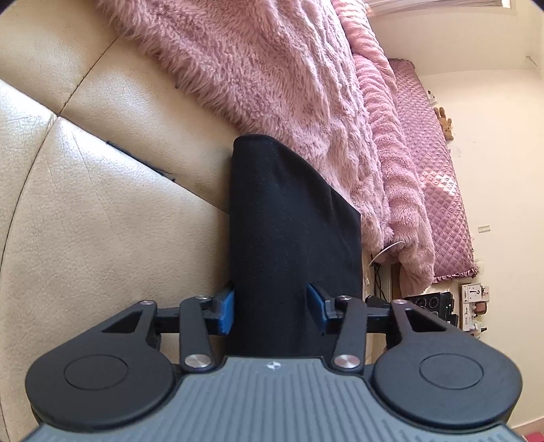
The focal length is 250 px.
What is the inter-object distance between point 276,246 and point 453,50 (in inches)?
103.66

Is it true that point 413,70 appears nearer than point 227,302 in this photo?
No

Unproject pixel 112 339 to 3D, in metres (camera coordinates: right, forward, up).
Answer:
(-0.049, 0.060, -0.035)

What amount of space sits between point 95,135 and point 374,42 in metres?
1.46

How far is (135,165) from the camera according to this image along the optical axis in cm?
10.8

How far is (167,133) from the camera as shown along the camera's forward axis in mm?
125

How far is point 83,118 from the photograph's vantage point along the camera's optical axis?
0.08 metres

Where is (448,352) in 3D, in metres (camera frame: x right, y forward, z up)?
(0.052, 0.054, -0.037)

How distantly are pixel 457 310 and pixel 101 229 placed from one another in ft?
5.42

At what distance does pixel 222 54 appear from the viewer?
0.470 feet

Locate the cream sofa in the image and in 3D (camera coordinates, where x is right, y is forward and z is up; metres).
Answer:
(102, 221), at (-0.072, 0.090, 0.002)

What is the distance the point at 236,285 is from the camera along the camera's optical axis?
0.13 metres

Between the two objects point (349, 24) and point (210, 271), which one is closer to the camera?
point (210, 271)

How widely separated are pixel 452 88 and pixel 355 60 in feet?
4.84

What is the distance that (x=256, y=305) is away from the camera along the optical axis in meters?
0.13

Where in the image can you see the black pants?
(292, 238)

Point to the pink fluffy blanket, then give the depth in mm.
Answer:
[272,75], 194 mm

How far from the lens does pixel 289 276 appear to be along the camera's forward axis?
15.3 centimetres

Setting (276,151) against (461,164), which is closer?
(276,151)

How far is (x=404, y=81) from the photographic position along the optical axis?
1656 mm
